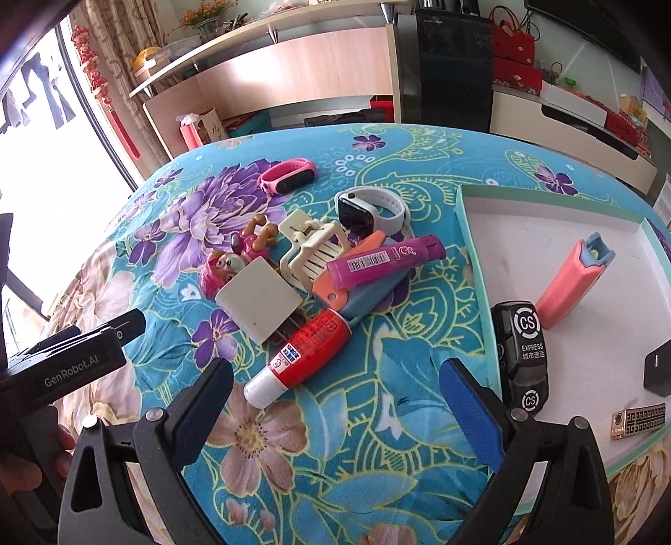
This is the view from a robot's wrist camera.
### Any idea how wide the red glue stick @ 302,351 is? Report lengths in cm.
Approx. 2.4 centimetres.

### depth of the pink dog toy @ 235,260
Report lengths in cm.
Approx. 17.3 centimetres.

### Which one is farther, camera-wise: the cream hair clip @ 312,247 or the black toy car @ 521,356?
The cream hair clip.

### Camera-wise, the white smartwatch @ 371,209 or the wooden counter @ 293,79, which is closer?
The white smartwatch.

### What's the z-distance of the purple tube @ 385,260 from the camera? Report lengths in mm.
Approx. 156 millimetres.

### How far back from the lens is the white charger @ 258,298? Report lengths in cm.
Approx. 15.2 centimetres.

